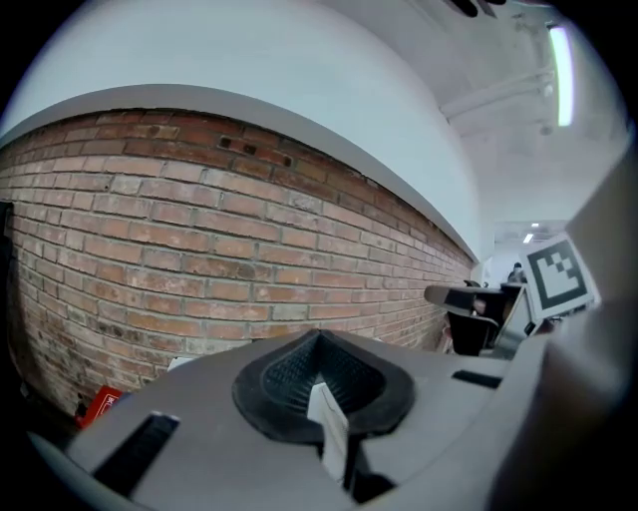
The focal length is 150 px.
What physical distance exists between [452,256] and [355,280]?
128.9 cm

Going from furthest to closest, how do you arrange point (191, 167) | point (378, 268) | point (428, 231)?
point (428, 231) → point (378, 268) → point (191, 167)

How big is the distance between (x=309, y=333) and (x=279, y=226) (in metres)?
0.379

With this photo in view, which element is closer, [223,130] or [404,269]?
[223,130]

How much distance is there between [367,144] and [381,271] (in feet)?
1.676

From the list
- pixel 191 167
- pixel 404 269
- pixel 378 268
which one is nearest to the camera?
pixel 191 167

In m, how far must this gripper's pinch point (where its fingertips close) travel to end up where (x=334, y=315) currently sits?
0.463

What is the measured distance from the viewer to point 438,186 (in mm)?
614

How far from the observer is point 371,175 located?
0.513 m

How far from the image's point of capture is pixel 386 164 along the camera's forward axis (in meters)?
0.435

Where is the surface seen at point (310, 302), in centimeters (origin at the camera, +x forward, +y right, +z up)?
(48.8, -2.9, -15.7)

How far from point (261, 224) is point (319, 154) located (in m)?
0.328

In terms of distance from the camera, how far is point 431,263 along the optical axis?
0.922m

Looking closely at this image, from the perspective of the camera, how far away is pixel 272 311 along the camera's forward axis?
0.429 metres

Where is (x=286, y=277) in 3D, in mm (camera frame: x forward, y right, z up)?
(447, -99, -67)

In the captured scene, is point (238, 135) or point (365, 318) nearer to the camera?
point (238, 135)

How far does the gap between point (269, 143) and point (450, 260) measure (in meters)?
1.626

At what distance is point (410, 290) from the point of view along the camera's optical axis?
792 millimetres

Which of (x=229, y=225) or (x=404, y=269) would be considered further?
(x=404, y=269)

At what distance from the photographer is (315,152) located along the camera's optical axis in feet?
1.547

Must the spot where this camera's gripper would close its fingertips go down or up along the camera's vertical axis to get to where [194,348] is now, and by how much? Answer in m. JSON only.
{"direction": "down", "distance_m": 0.213}

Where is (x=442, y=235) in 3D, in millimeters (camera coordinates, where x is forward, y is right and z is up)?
(1008, 986, 168)

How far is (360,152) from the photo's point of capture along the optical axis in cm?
40.1

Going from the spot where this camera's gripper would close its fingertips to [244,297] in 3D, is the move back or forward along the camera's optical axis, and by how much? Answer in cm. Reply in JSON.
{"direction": "forward", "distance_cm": 28.0}

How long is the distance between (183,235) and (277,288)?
0.299 meters

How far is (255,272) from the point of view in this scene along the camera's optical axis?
1.323ft

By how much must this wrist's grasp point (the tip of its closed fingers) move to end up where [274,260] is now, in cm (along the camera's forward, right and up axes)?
(31.8, -13.8, 3.9)
